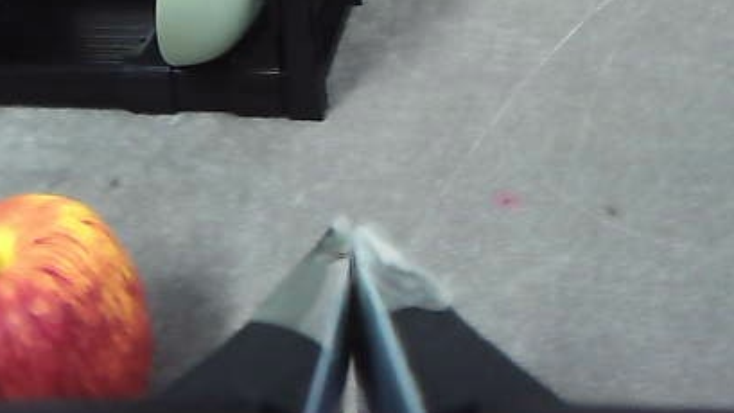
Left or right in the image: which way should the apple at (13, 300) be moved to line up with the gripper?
right
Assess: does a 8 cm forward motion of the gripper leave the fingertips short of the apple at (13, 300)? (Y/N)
N
